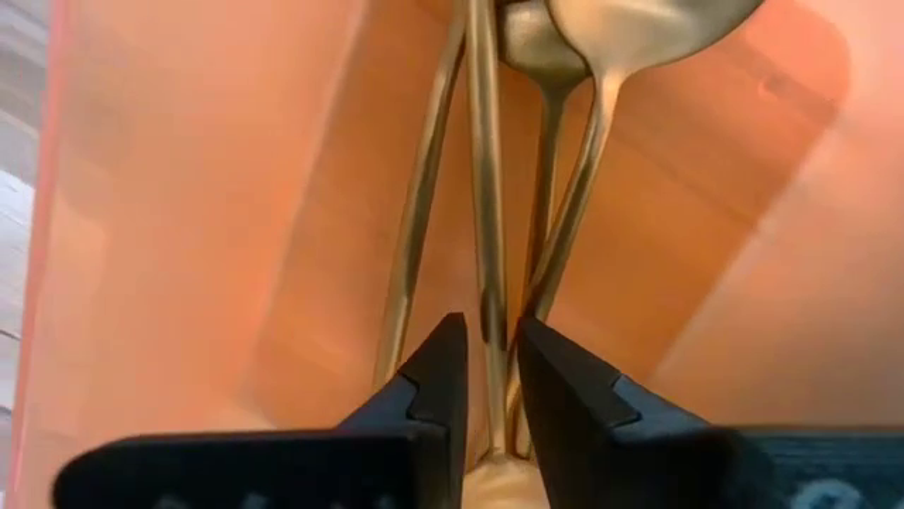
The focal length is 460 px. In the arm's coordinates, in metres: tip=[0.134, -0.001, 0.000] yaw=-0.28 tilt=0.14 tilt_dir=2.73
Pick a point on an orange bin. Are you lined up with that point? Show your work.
Orange bin: at (184, 212)
Going straight down, the gripper lands at: (504, 331)
Offset right in the image ≈ -0.087 m
Offset up in the image ≈ 0.023 m
Image right, in the arm's axes = (cos(yaw), sin(yaw)) = (cos(-0.28), sin(-0.28)) = (0.961, -0.276)
Image up, in the arm's axes = (-sin(yaw), cos(yaw)) = (0.276, 0.961)
Move = offset right × image right + offset up × image up = -0.087 × (0.961, -0.276) + 0.023 × (0.276, 0.961) = (-0.077, 0.046) m
Goal = tip + move = (0.134, -0.001) + (-0.077, 0.046) = (0.057, 0.045) m
Distance to move = √((-0.077)² + 0.046²) = 0.090 m
Lined up (within 0.02 m)? 0.090 ≥ 0.02, so no
